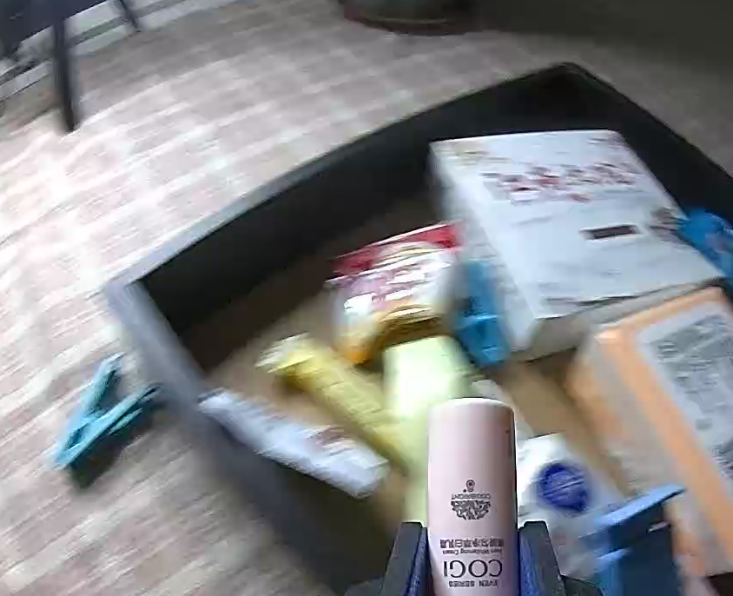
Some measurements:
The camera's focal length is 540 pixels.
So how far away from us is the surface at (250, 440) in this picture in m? 0.163
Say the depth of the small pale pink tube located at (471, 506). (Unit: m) 0.105
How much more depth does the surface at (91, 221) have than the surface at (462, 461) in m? 0.169
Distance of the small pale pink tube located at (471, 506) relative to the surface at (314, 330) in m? 0.145
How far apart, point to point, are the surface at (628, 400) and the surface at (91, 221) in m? 0.290
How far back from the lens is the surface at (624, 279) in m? 0.227
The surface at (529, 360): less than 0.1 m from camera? no
